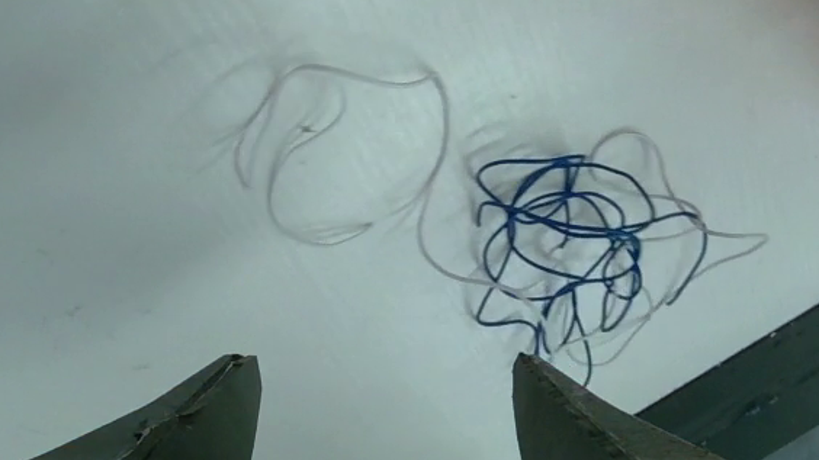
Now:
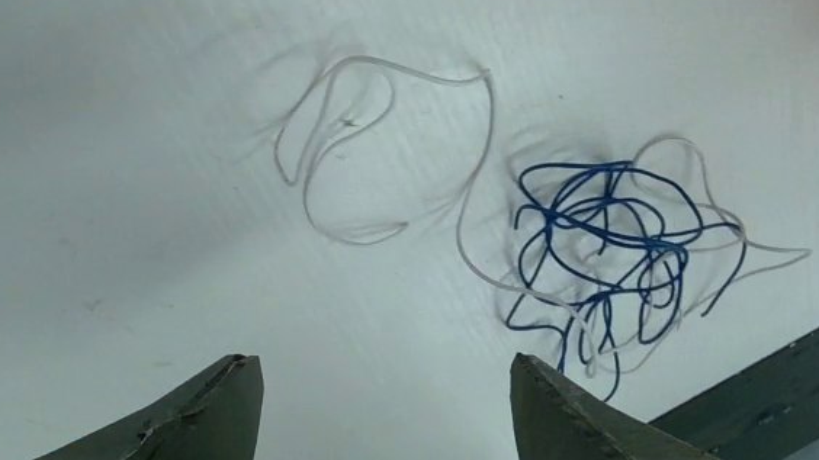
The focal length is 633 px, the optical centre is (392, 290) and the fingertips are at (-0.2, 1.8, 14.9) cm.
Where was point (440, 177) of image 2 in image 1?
[400, 178]
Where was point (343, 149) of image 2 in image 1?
[303, 154]
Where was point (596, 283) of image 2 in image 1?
[563, 277]
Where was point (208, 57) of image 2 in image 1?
[167, 71]
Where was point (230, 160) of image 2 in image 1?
[195, 168]
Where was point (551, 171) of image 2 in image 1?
[508, 168]
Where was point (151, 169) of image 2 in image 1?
[120, 179]
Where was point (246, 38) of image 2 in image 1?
[203, 52]
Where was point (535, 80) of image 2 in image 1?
[485, 81]
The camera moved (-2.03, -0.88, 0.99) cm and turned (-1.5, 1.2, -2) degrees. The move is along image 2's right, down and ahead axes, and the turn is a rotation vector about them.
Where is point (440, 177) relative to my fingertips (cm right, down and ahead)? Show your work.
Match in image 1: (400, 178)
Lens distortion: small
With the camera's turn undone = (400, 178) rotated by (1.5, -1.2, 2) degrees = (391, 161)
Shift in x = 391 − 440 = -49 px
Pixels from centre = 391 − 392 = -1 px
Depth = (focal length × move right − pixels from centre × move ahead) ÷ shift = (633 × (-2.03) − (-1) × 0.99) ÷ (-49) = (-1284.99 − (-0.99)) ÷ (-49) = -1284 ÷ (-49) = 26.2 cm
Right of the camera = (x − centre x) × depth ÷ focal length = (440 − 392) × 26.2 ÷ 633 = 2.0 cm
Down from the camera = (y − centre y) × depth ÷ focal length = (177 − 290) × 26.2 ÷ 633 = -4.7 cm
Offset = (right, down, depth) − fingertips = (2.0, -4.7, 26.2) − (-0.2, 1.8, 14.9) = (2.2, -6.5, 11.3) cm
Would closing now pinch that exact spot? no
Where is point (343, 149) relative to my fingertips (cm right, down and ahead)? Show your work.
Match in image 1: (303, 154)
Lens distortion: small
With the camera's turn undone = (303, 154) rotated by (1.5, -1.2, 2) degrees = (294, 133)
Shift in x = 294 − 343 = -49 px
Pixels from centre = 294 − 392 = -98 px
Depth = (focal length × move right − pixels from centre × move ahead) ÷ shift = (633 × (-2.03) − (-98) × 0.99) ÷ (-49) = (-1284.99 − (-97.02)) ÷ (-49) = -1187.97 ÷ (-49) = 24.2 cm
Right of the camera = (x − centre x) × depth ÷ focal length = (343 − 392) × 24.2 ÷ 633 = -1.9 cm
Down from the camera = (y − centre y) × depth ÷ focal length = (149 − 290) × 24.2 ÷ 633 = -5.4 cm
Offset = (right, down, depth) − fingertips = (-1.9, -5.4, 24.2) − (-0.2, 1.8, 14.9) = (-1.7, -7.2, 9.3) cm
Would closing now pinch that exact spot? no
